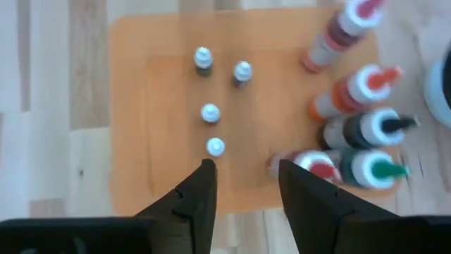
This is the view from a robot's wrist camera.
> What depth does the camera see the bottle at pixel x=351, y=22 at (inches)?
Roughly 7.4 in
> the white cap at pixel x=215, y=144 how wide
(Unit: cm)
Roughly 1.8 cm
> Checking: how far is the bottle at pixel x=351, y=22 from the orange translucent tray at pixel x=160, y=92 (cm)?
Roughly 20.4 cm
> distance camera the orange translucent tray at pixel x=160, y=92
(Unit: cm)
Roughly 26.9 cm
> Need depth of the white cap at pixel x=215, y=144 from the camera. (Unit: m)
Roughly 0.237 m
